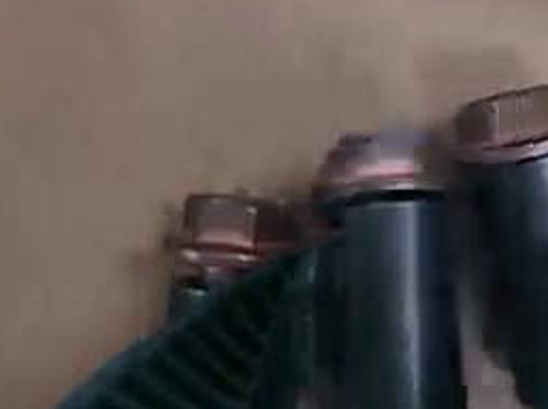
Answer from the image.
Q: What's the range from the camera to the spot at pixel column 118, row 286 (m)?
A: Estimated at 0.161m.
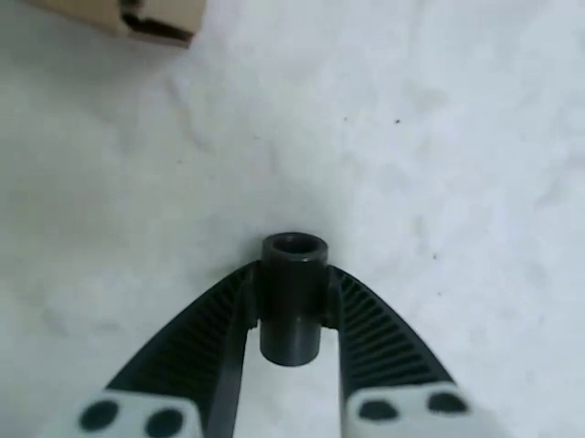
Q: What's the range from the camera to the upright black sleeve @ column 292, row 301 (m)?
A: Estimated at 0.119m.
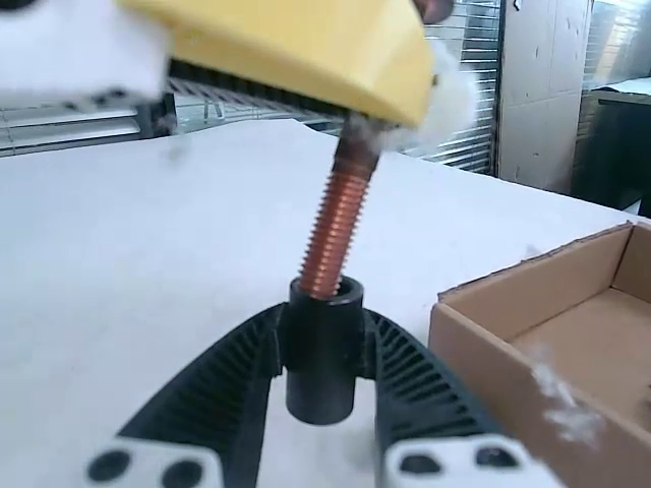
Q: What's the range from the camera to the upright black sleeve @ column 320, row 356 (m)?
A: Estimated at 0.111m.
